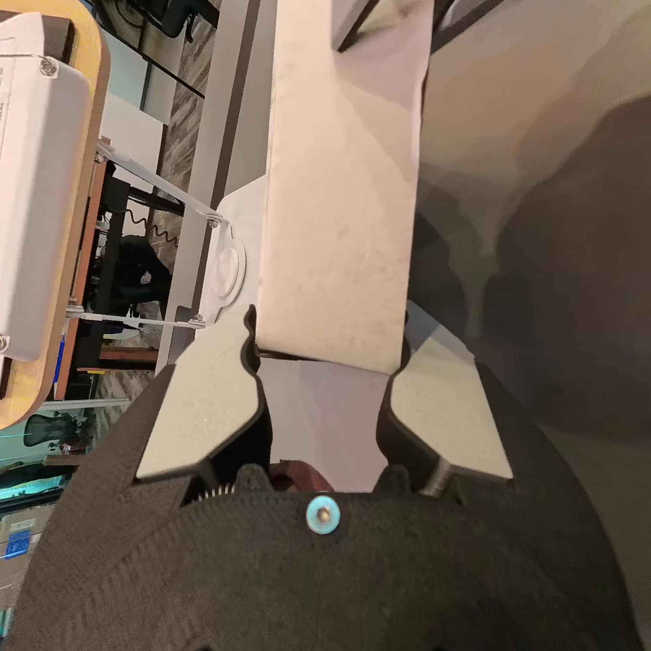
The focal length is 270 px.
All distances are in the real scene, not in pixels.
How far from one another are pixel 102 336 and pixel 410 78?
1.702 m

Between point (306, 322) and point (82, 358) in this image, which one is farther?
point (82, 358)

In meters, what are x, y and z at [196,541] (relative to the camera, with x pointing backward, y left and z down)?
(-0.046, 0.022, 0.036)

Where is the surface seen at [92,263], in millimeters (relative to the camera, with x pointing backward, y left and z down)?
(-1367, 1165, -308)

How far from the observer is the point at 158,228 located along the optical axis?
3649 mm

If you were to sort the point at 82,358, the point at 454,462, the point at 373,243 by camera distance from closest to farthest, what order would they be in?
the point at 454,462, the point at 373,243, the point at 82,358

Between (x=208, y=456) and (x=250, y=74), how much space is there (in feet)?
1.671

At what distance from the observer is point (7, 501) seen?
3.817 feet

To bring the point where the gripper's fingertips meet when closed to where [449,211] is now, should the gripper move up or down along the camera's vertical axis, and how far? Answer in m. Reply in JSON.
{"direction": "up", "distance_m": 0.056}

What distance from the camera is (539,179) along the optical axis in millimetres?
130

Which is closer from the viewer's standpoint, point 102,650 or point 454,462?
point 102,650

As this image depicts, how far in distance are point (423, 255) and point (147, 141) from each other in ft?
16.691

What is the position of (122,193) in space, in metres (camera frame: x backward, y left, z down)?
(-1.338, 0.996, -0.647)

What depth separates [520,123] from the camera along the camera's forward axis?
0.139 meters

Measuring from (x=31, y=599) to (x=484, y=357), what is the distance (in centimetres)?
16.0

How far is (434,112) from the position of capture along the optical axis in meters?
0.174

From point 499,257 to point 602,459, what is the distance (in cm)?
9.4

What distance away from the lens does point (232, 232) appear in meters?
0.355

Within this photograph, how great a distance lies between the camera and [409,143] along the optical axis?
0.081 m

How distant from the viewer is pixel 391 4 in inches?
3.04

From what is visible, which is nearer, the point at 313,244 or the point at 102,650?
the point at 102,650

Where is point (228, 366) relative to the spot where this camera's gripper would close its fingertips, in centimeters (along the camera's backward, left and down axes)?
(5.6, 3.1, 2.3)

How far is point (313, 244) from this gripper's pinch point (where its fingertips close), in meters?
0.057

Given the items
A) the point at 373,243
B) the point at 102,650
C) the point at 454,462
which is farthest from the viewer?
the point at 373,243

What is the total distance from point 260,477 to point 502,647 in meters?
0.044

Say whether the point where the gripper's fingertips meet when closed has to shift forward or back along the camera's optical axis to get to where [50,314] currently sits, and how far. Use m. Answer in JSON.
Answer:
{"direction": "forward", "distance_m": 0.064}

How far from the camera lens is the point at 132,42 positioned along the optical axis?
4.291 metres
